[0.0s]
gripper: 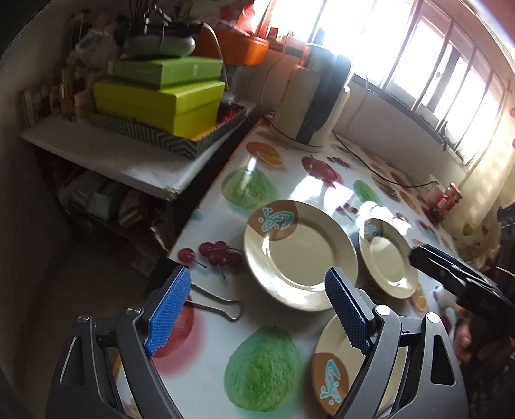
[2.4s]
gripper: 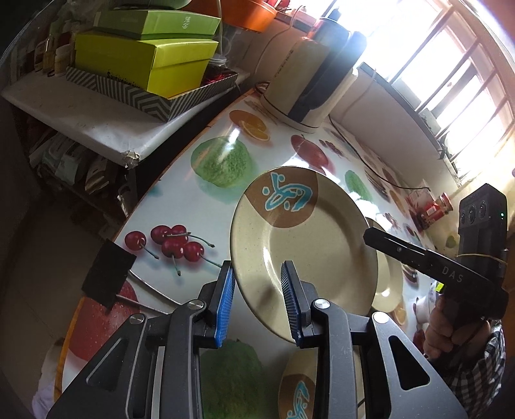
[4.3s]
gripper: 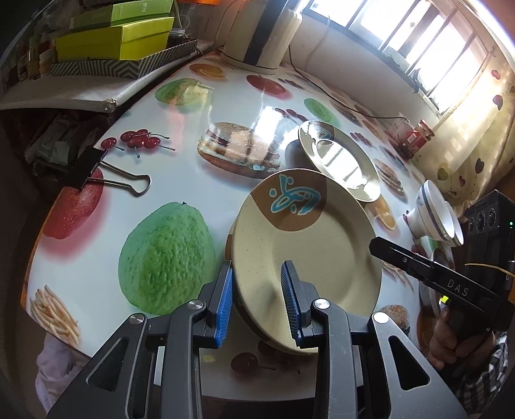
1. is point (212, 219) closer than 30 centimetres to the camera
Yes
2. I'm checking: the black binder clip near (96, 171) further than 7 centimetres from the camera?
Yes
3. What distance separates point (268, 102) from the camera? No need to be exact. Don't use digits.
Twenty-nine centimetres
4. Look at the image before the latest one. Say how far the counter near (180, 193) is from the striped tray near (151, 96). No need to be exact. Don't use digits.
Fifteen centimetres
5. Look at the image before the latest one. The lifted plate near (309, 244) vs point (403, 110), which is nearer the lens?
The lifted plate near (309, 244)
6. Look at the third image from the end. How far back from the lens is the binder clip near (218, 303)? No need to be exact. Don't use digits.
Eighteen centimetres
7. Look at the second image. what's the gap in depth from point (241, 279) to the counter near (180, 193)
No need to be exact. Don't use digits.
Seven centimetres
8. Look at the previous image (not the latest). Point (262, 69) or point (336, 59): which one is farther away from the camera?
Point (262, 69)
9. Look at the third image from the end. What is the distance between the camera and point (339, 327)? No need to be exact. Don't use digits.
Eighteen centimetres
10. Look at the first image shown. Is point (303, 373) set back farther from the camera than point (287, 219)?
No
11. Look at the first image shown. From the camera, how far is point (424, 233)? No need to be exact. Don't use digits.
Thirty-seven centimetres
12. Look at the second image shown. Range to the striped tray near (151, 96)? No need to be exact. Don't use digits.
Twenty centimetres
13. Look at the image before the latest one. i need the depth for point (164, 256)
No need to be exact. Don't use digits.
Fifteen centimetres
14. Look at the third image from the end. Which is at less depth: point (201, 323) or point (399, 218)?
Point (201, 323)
